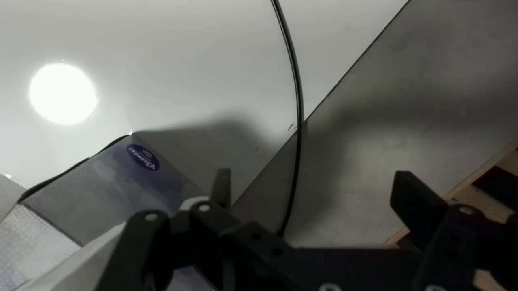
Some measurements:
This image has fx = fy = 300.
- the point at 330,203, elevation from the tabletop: 0.0 cm
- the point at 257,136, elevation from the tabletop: 0.0 cm
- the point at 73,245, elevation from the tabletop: 13.5 cm
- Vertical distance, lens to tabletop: 25.8 cm
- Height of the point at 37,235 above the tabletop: 13.5 cm
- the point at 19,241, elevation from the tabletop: 13.5 cm
